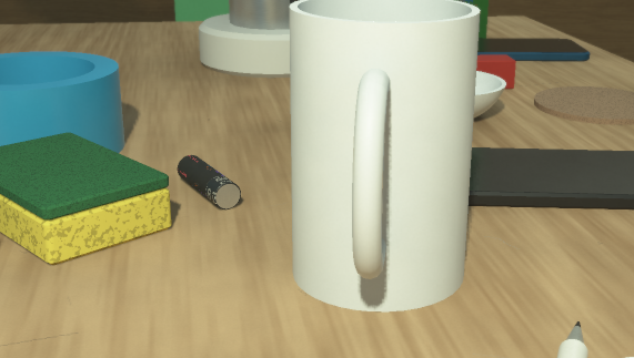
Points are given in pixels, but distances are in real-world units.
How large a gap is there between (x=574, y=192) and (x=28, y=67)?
33.7cm

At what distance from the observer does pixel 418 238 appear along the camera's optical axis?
1.056 ft

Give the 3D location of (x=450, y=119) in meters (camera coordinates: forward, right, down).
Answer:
(0.312, 0.049, -0.022)

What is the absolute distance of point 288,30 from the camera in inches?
27.68

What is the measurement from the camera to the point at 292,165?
0.341m

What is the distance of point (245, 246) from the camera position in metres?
0.388

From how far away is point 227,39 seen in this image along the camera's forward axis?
0.692m

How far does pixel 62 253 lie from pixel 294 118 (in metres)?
0.120

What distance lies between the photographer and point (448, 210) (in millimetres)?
325

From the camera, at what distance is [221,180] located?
428 mm

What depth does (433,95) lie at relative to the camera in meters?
0.304

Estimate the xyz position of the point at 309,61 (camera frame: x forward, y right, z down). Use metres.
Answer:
(0.311, -0.003, -0.042)

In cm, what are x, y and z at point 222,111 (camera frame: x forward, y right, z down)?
(60.1, -6.5, -4.7)

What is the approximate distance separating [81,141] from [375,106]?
220 millimetres

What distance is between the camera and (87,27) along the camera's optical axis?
2.976 feet

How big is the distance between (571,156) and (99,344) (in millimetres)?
288
